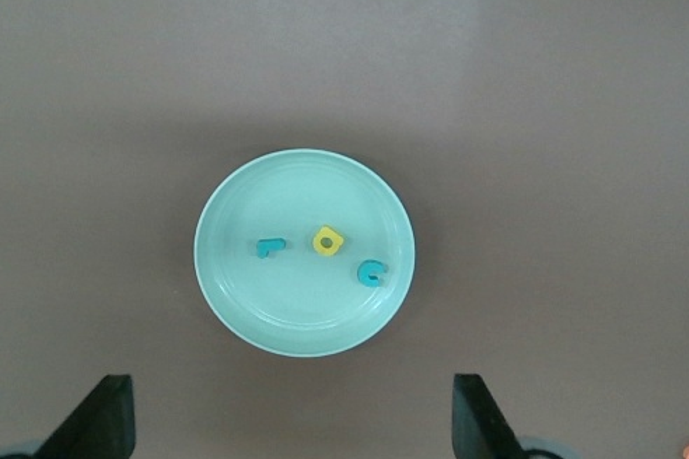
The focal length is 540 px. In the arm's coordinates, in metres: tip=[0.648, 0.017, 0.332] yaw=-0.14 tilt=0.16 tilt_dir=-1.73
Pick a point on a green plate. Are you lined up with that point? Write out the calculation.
Green plate: at (283, 316)
Going straight down, the gripper lands at: (318, 162)
Gap right in the image ≈ -0.037 m
Gap up in the image ≈ -0.152 m
Image right, in the arm's axes = (cos(yaw), sin(yaw)) = (cos(-0.14), sin(-0.14)) = (0.990, -0.140)
Image up, in the arm's axes = (-sin(yaw), cos(yaw)) = (0.140, 0.990)
Move = gap right * image right + gap up * image up = -0.037 * (0.990, -0.140) + (-0.152) * (0.140, 0.990) = (-0.058, -0.145) m
Target = tip + move = (0.648, 0.017) + (-0.058, -0.145) = (0.590, -0.128) m
Distance to move = sqrt((-0.058)^2 + (-0.145)^2) = 0.156 m
Lined up (within 0.02 m)? 0.156 >= 0.02, so no
